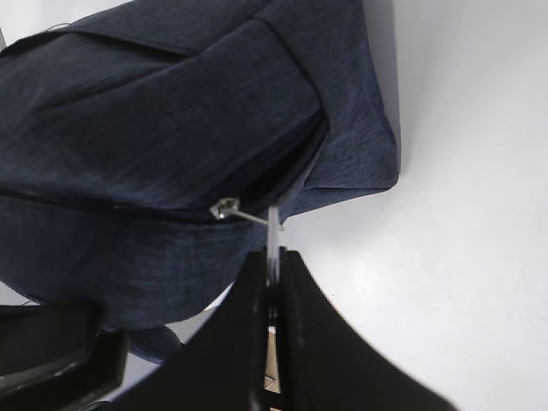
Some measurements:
i need the depth for the spot at pixel (337, 269)
I need it in mm. -> It's roughly 323 millimetres from the lens.
How far back from the lens is the spot at pixel (481, 357)? I need it in mm. -> It's about 260 millimetres away.
Is the spot at pixel (259, 260) in front of the spot at pixel (378, 366), as seen from the camera? True or false? -> False
Determine whether the spot at pixel (487, 347) is positioned at a distance of less than 120 millimetres from the camera. True or false? -> False
Depth estimate for the spot at pixel (476, 372), please. I need it in mm. -> Its depth is about 267 millimetres.
Compute the depth of the spot at pixel (509, 68) in camera coordinates. I need it in mm. -> It's about 193 millimetres away.
